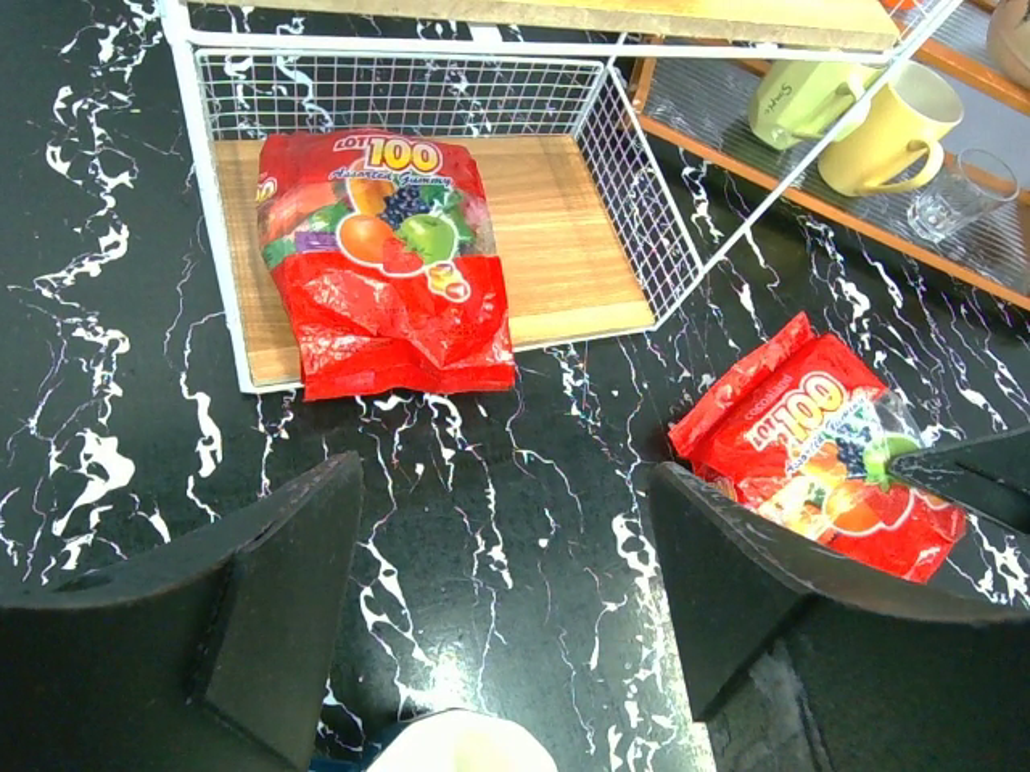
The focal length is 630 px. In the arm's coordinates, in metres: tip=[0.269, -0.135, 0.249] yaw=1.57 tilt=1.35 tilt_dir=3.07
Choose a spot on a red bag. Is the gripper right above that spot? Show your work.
Red bag: at (387, 266)
Spot straight below the gripper: (392, 610)
Offset right in the image ≈ -0.028 m
Offset up in the image ≈ 0.181 m
Image right, in the arm's axes = (cos(yaw), sin(yaw)) = (cos(1.57), sin(1.57)) = (0.001, 1.000)
Image up, in the arm's axes = (-sin(yaw), cos(yaw)) = (-1.000, 0.001)
Move = offset right · image right + offset up · image up = -0.028 · (0.001, 1.000) + 0.181 · (-1.000, 0.001) = (-0.181, -0.028) m
Goal = tip + move = (0.269, -0.135) + (-0.181, -0.028) = (0.088, -0.163) m
Distance to move = √((-0.181)² + (-0.028)²) = 0.183 m
Lined up (within 0.02 m)? 0.183 ≥ 0.02, so no
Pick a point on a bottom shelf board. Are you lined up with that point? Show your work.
Bottom shelf board: at (556, 242)
Spot straight below the gripper: (392, 610)
Offset right in the image ≈ 0.098 m
Offset up in the image ≈ 0.274 m
Image right, in the arm's axes = (cos(yaw), sin(yaw)) = (cos(1.57), sin(1.57)) = (0.001, 1.000)
Image up, in the arm's axes = (-sin(yaw), cos(yaw)) = (-1.000, 0.001)
Move = offset right · image right + offset up · image up = 0.098 · (0.001, 1.000) + 0.274 · (-1.000, 0.001) = (-0.274, 0.098) m
Goal = tip + move = (0.269, -0.135) + (-0.274, 0.098) = (-0.005, -0.037) m
Distance to move = √((-0.274)² + 0.098²) = 0.291 m
Lined up (within 0.02 m)? 0.291 ≥ 0.02, so no
